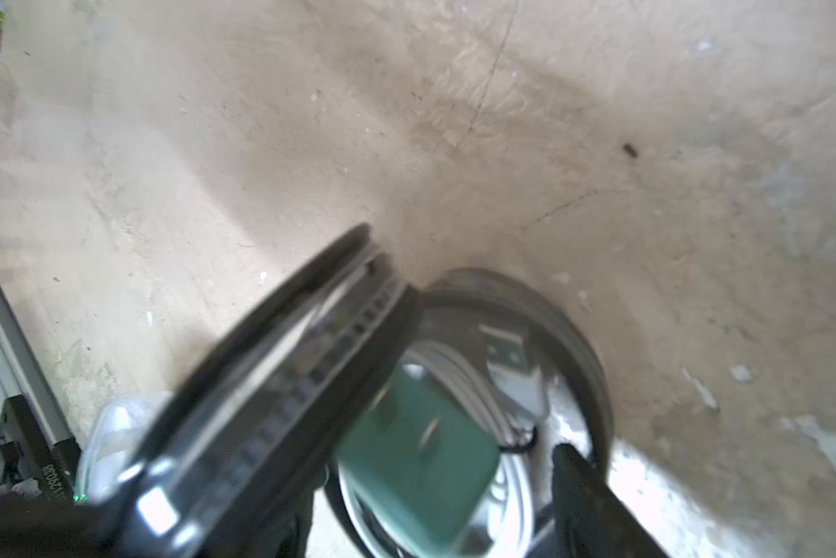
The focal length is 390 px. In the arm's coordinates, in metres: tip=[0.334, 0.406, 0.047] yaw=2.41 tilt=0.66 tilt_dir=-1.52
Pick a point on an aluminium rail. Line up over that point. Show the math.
Aluminium rail: pixel (8, 333)
Going straight down, the gripper lands at: (484, 412)
Gap right in the picture ~ -0.445 m
Gap up in the picture ~ -0.026 m (measured parallel to the ground, though from here the point appears above the landing spot)
Picture right, in the arm's axes = (cos(yaw), sin(yaw)) = (cos(2.41), sin(2.41)) = (-0.744, 0.668)
Picture up, in the arm's axes = (-sin(yaw), cos(yaw)) = (-0.668, -0.744)
Move = gap right * picture right + gap up * picture up = -0.445 * (-0.744, 0.668) + (-0.026) * (-0.668, -0.744) = (0.348, -0.278) m
Target = tip + move = (0.334, 0.406) + (0.348, -0.278) = (0.682, 0.128) m
Distance to move = sqrt(0.348**2 + (-0.278)**2) = 0.445 m
Lined up to begin with (within 0.02 m)? 0.445 >= 0.02, so no
